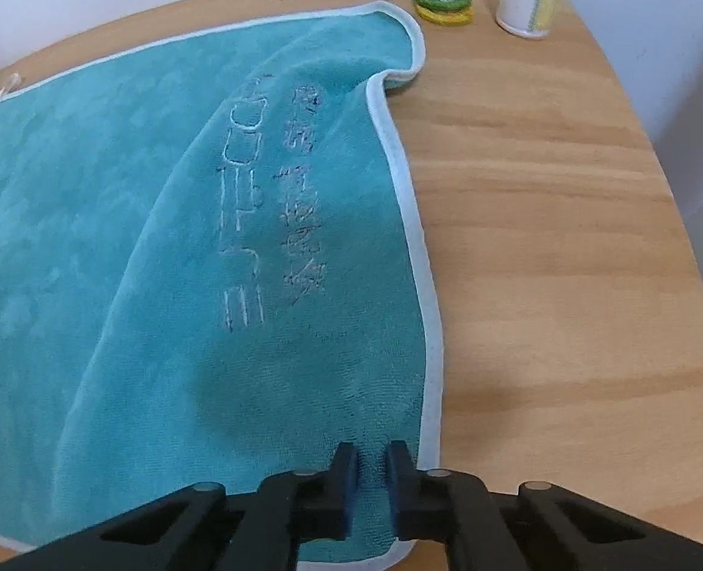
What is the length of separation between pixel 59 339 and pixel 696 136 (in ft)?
2.23

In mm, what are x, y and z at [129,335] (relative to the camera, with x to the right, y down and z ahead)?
(-95, 19, 176)

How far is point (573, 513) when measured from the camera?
7.2 centimetres

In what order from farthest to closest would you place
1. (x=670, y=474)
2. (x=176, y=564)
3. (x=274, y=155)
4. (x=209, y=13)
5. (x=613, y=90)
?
(x=209, y=13) → (x=613, y=90) → (x=274, y=155) → (x=670, y=474) → (x=176, y=564)

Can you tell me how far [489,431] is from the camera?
0.551 ft

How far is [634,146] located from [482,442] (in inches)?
7.91

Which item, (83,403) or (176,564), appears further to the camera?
(83,403)

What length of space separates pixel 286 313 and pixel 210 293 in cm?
3.5

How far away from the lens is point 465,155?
0.739 feet

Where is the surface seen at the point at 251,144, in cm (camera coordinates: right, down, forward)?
(-5.0, -7.1, 21.4)

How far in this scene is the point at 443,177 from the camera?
220 millimetres

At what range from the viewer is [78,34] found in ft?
1.06

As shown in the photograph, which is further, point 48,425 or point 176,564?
point 48,425

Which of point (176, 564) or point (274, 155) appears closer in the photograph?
point (176, 564)

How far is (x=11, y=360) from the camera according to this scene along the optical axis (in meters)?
0.18

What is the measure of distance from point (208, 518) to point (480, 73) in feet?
0.90

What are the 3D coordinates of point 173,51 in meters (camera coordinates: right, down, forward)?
(-0.122, -0.165, 0.266)

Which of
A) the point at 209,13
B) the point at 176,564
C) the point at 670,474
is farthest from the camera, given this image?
the point at 209,13

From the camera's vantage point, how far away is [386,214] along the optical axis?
0.19m

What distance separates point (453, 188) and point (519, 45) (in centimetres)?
14.4

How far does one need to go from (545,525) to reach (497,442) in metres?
0.10

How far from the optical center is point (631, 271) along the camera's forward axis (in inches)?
7.62

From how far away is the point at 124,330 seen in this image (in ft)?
0.58
